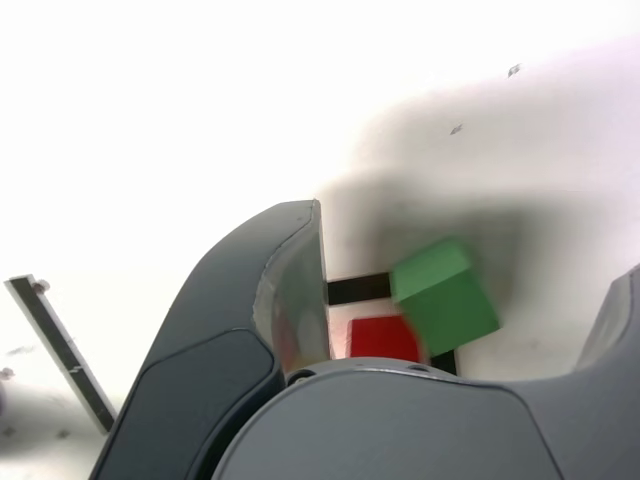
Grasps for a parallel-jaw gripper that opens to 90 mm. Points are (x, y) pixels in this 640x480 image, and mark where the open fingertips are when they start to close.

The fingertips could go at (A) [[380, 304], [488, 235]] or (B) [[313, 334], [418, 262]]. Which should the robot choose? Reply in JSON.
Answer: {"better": "A", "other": "finger_hits_object"}

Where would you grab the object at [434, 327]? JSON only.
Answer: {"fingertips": [[390, 307], [493, 260]]}

